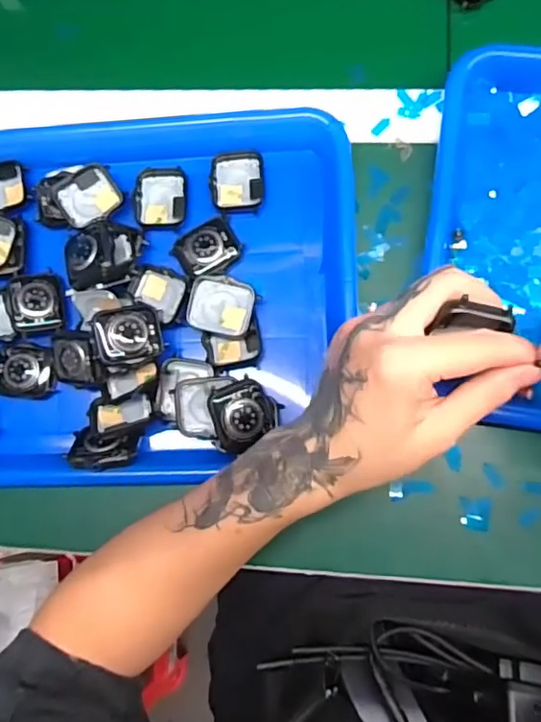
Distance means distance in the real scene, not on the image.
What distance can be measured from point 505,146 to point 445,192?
6.5 centimetres

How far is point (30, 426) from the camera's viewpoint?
0.43 m

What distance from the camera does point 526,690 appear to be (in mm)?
385

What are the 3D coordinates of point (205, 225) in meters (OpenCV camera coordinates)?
(-0.045, -0.095, 0.394)

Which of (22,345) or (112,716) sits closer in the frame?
(112,716)

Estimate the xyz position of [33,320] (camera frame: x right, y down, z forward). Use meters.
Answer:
(-0.165, -0.028, 0.390)

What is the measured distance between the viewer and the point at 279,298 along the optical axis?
15.46 inches

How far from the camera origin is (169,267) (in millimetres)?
392

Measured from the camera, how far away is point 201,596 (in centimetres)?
33.6

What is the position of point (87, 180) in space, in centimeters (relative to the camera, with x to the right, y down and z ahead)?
(-13.1, -12.9, 40.1)

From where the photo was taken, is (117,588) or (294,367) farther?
(294,367)

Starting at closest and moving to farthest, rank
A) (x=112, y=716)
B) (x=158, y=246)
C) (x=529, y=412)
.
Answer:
(x=112, y=716) → (x=529, y=412) → (x=158, y=246)

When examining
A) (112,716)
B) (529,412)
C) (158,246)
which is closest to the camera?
(112,716)

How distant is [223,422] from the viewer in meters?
0.35

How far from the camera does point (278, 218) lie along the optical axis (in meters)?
0.40

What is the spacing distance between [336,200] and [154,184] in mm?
132

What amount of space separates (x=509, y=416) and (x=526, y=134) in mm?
195

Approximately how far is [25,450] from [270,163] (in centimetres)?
28.1

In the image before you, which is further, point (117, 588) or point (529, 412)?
point (529, 412)

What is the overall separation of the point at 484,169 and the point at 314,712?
0.41 meters

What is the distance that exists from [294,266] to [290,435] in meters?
0.14

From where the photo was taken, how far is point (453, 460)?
14.60 inches

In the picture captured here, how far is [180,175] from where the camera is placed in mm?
404
